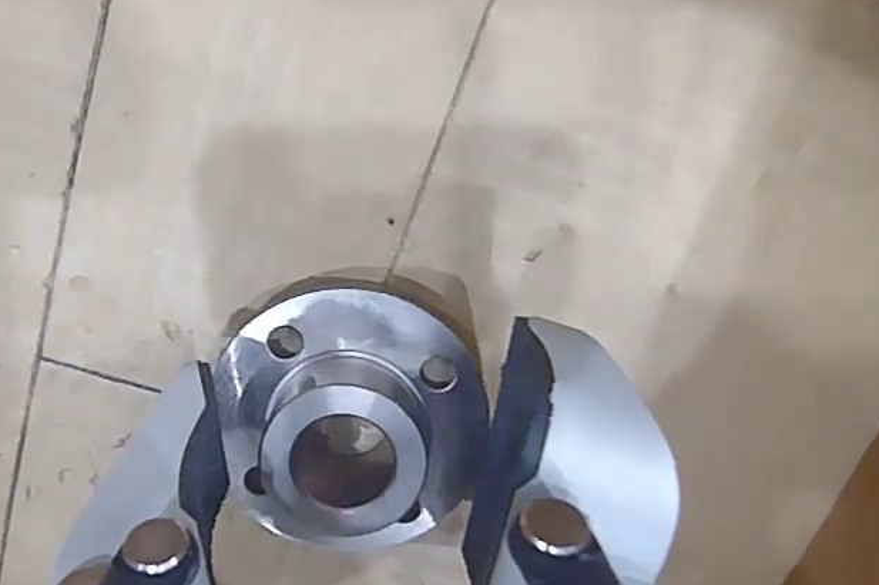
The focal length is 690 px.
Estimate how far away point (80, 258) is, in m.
0.130
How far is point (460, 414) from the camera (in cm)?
12.7
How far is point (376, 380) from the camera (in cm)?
12.1
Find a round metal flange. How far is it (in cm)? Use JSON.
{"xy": [349, 397], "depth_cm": 11.8}
